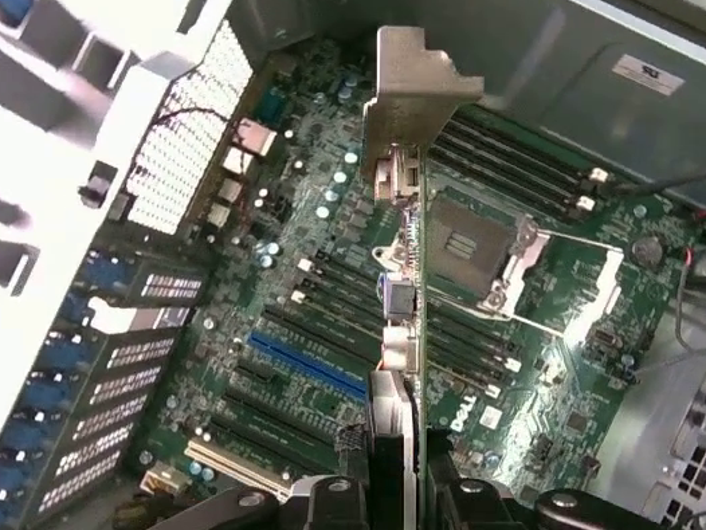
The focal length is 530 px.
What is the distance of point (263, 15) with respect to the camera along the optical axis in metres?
0.280

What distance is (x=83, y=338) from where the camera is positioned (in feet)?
0.817

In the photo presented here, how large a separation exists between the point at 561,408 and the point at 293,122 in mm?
263

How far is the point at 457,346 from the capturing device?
0.346 meters

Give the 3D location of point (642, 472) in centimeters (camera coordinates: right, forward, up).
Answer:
(20.0, 35.0, -14.4)

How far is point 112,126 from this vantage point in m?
0.215

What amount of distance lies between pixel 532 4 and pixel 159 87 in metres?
0.165

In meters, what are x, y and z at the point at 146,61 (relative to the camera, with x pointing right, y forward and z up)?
(-0.084, 0.220, 0.083)

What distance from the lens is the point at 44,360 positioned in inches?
9.18

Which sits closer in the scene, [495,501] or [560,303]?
[495,501]

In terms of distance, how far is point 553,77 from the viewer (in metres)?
0.290

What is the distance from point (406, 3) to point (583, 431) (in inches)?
11.23

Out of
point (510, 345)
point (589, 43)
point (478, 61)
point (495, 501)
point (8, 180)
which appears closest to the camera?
point (495, 501)

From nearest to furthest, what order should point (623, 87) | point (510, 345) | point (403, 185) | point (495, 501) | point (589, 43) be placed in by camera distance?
point (495, 501) → point (403, 185) → point (589, 43) → point (623, 87) → point (510, 345)

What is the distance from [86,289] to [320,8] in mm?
197

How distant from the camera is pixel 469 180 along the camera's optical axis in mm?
358

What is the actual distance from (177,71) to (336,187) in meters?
0.153

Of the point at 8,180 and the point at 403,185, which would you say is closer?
the point at 403,185

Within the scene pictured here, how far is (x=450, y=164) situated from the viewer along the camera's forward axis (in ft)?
1.171

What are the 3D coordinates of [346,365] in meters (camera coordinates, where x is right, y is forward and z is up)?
(-0.004, 0.350, -0.067)

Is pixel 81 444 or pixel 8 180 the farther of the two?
pixel 8 180

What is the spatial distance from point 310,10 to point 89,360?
0.216 meters

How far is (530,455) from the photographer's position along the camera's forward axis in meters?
0.341
